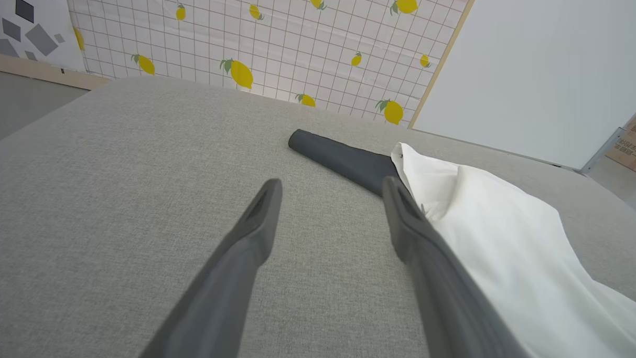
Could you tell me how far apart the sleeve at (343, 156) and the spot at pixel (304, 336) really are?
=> 196 mm
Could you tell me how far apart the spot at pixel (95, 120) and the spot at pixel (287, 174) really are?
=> 242 mm
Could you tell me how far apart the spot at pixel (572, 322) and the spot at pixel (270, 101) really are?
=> 457 mm
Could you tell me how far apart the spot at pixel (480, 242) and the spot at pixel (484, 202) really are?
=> 54 mm
